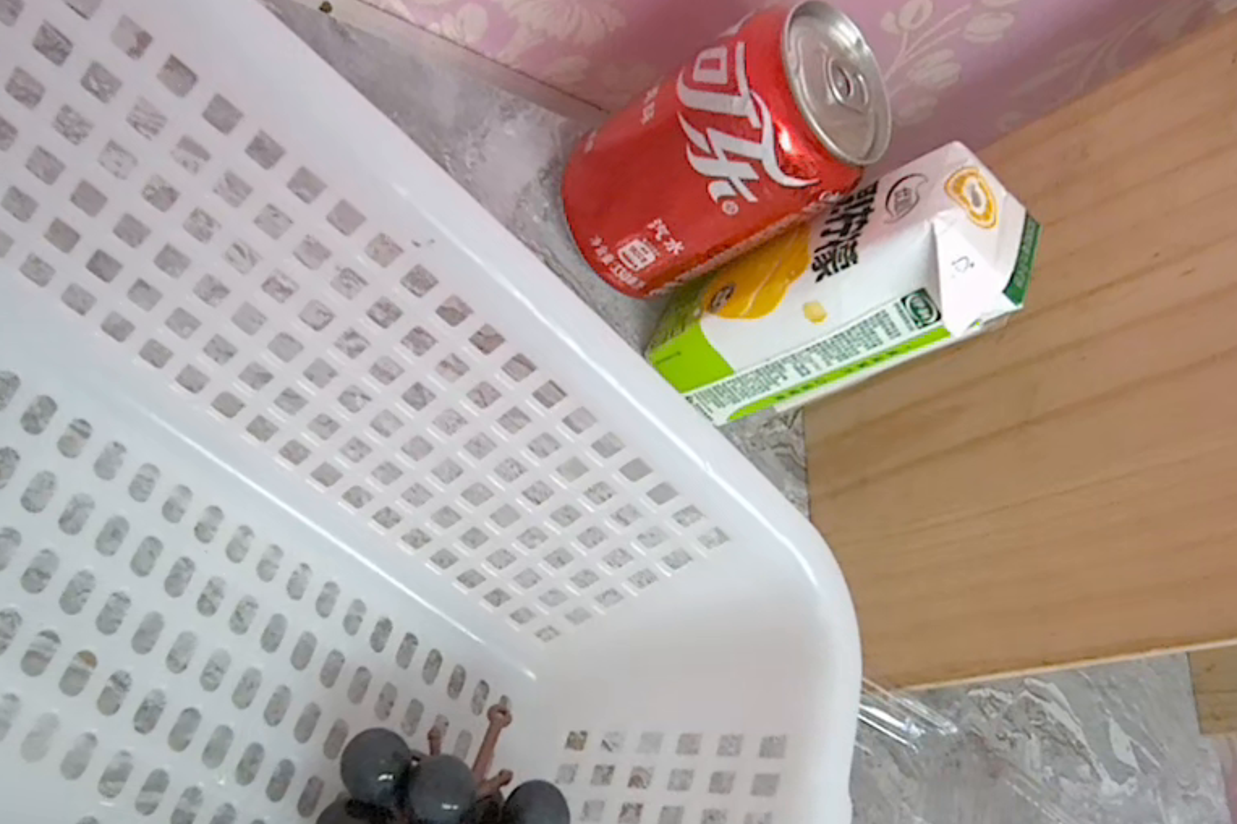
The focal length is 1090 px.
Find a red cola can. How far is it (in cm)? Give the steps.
Pixel: (758, 128)
Opposite edges: (580, 248), (873, 53)
Apparent span = √((873 − 580)² + (248 − 53)²) = 352 px
True span ≈ 12.1 cm
Distance from the camera = focal length × true span / apparent span = 1090 × 12.1 / 352 = 37.5 cm
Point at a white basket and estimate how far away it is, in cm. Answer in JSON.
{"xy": [122, 452], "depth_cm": 28.5}
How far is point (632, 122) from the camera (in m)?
0.39
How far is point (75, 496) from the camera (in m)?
0.27
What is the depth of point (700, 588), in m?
0.32
